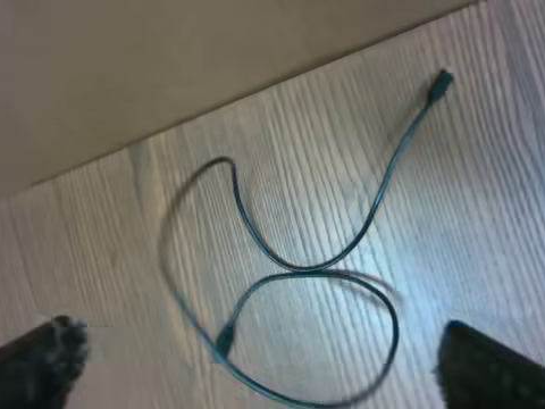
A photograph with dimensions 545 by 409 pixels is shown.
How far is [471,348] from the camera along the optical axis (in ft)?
0.27

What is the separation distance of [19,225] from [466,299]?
515 mm

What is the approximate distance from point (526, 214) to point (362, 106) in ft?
0.52

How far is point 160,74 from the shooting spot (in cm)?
26.0

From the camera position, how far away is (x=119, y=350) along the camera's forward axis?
429 mm

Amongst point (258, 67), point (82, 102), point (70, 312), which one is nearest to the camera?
point (82, 102)

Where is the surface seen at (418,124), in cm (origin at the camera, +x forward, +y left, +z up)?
(31.3, -12.3, 6.8)

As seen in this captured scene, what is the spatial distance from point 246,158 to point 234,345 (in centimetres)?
19.4

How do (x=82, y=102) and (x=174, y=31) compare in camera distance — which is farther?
(x=82, y=102)

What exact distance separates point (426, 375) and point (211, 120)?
310mm

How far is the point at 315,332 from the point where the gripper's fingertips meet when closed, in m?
0.28

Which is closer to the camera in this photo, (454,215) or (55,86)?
(55,86)

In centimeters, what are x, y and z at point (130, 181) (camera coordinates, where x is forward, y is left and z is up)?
(40.7, 15.9, 2.6)

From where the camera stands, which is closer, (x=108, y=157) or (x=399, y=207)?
(x=399, y=207)

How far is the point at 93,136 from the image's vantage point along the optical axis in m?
0.34

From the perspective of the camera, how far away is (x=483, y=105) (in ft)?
0.97

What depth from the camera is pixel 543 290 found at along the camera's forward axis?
0.964ft

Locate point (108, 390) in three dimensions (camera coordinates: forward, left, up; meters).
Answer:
(0.439, 0.198, -0.224)

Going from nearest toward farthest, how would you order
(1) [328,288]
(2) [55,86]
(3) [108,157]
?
(2) [55,86] → (1) [328,288] → (3) [108,157]

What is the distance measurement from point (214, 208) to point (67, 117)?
156mm

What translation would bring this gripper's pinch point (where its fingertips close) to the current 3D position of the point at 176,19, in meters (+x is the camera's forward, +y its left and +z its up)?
(0.105, 0.051, 0.136)

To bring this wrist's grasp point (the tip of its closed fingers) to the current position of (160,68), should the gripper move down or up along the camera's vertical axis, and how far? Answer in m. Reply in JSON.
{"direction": "up", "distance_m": 0.128}

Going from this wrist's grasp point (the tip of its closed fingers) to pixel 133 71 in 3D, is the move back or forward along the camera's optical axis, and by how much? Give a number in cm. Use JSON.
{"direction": "forward", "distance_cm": 14.8}

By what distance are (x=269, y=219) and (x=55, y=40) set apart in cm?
22.8

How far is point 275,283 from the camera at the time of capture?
0.36 m

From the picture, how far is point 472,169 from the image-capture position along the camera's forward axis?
303mm

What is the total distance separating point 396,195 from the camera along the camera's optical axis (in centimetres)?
32.2
